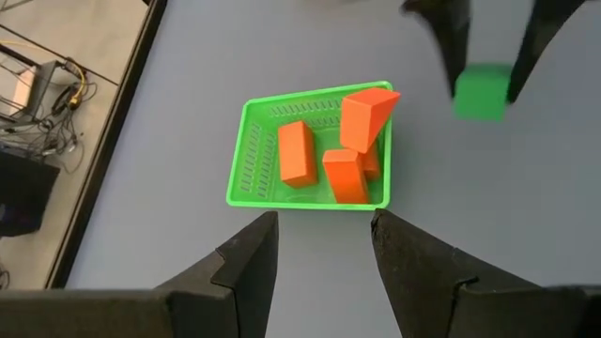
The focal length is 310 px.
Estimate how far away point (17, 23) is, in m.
3.22
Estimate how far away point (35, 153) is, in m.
2.11
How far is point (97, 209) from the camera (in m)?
0.46
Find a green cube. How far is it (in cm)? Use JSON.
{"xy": [482, 92], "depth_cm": 20.7}
